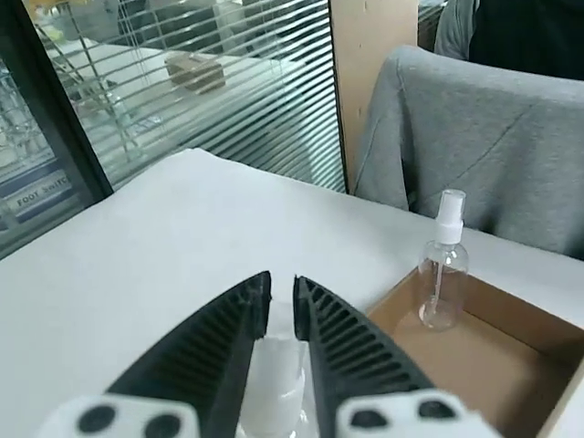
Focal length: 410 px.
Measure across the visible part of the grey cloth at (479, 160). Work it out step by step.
True size: about 17.5 cm
Edge pixels: (466, 224), (498, 70)
Size in pixels = sqrt((498 - 466)^2 + (224 - 70)^2) = 157 px
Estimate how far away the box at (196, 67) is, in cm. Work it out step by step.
True size: about 6.6 cm
Edge pixels: (189, 89), (200, 56)
Size in pixels = sqrt((200 - 189)^2 + (89 - 56)^2) = 35 px
Distance = focal length * true size / size in pixels = 410 * 6.6 / 35 = 77.3 cm
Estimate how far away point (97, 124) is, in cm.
69.1
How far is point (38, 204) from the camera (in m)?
0.67
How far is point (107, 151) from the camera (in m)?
0.72
